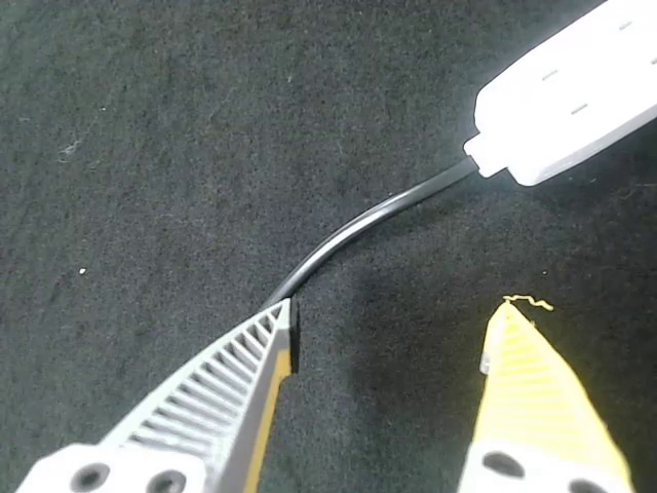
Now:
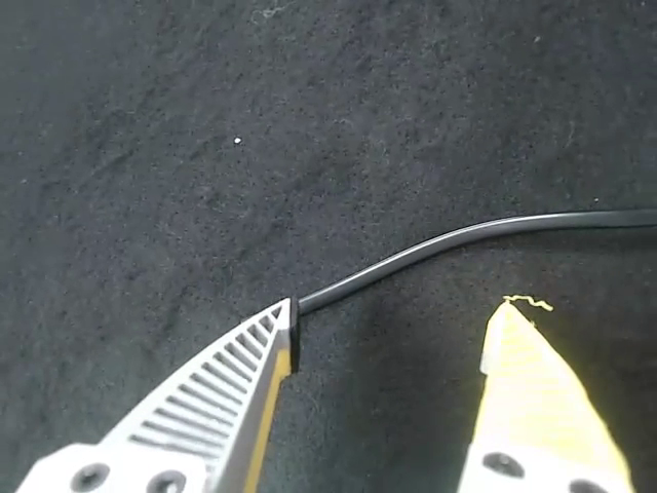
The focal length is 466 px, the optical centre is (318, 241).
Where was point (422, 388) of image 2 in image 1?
[314, 430]
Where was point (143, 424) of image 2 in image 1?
on the gripper
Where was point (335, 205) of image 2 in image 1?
[182, 293]
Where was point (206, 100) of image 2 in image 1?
[45, 246]
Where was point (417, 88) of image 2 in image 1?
[212, 161]
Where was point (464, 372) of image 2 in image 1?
[342, 398]
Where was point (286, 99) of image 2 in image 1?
[110, 216]
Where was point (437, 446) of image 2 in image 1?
[346, 478]
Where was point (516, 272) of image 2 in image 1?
[351, 287]
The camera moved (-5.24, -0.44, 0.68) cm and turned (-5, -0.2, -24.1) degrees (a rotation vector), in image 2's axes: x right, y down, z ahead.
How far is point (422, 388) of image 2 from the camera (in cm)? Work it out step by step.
Same point in image 1: (314, 430)
Lens distortion: small
Without the rotation = (314, 430) rotated by (5, 0.2, 24.1) degrees = (249, 368)
Parallax in x = 249 − 422 = -173 px
Pixels from centre = 249 − 318 = -69 px
Depth = (focal length × move right − pixels from centre × move ahead) / parallax = (466 × (-5.24) − (-69) × 0.68) / (-173) = (-2441.84 − (-46.92)) / (-173) = -2394.92 / (-173) = 13.8 cm
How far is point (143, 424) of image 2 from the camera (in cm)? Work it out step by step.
Same point in image 1: it moves with the camera, so can't triangulate
Depth by eye ≈ 8.4 cm
